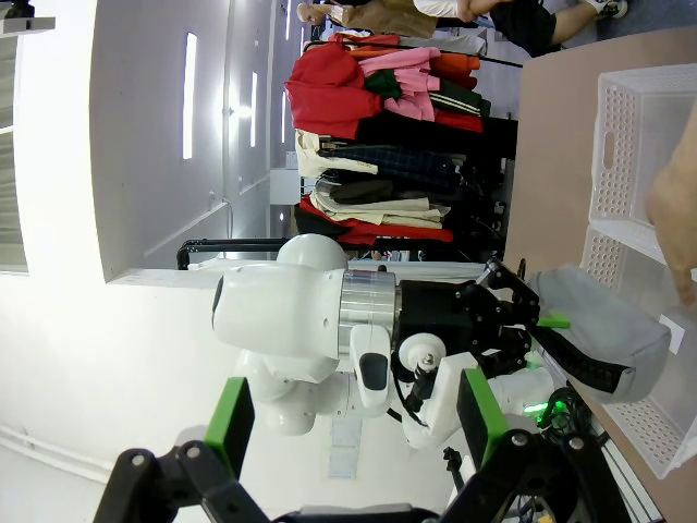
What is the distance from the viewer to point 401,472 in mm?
2258

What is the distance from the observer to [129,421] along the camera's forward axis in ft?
7.345

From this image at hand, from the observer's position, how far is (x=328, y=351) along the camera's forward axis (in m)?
0.353

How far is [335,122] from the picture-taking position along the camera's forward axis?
1680mm

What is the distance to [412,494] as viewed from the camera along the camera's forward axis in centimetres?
232.6

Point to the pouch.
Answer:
(610, 343)

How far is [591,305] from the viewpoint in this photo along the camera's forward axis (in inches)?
13.82

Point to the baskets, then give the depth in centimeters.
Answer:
[642, 131], 42.4 centimeters

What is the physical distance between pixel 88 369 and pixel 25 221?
1.025 meters

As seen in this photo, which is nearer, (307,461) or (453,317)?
(453,317)

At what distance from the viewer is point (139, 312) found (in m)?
1.957

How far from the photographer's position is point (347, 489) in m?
2.323

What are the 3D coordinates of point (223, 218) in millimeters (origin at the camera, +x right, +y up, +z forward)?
(-1308, 522, 3926)

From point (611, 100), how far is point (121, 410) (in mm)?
2847

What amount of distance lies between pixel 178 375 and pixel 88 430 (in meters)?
1.164

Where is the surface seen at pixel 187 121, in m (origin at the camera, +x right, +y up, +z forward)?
(-1.314, 1.191, 2.862)

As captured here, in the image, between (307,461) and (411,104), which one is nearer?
(411,104)

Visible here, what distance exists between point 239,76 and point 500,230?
320.4 centimetres
